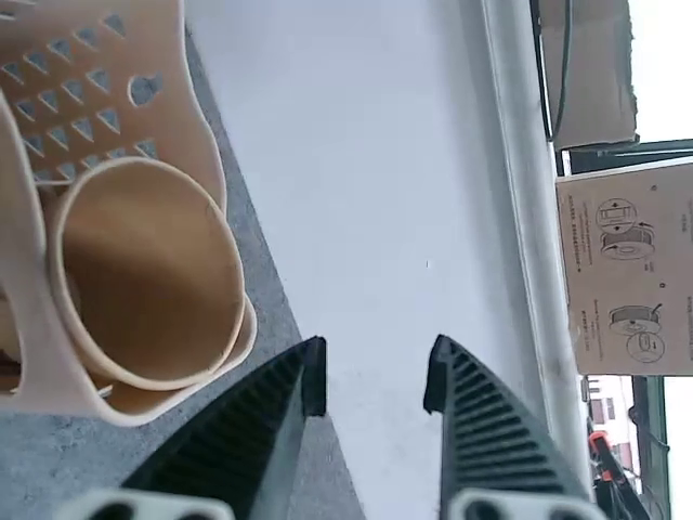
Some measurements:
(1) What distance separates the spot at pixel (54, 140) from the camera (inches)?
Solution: 8.3
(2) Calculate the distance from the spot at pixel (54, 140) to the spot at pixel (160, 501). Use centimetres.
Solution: 19.4
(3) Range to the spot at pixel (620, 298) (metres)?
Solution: 0.413
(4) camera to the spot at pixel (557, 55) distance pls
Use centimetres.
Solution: 31.4
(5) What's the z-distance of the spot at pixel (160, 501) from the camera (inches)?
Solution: 2.8
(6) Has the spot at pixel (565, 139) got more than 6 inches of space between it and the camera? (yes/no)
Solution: Yes
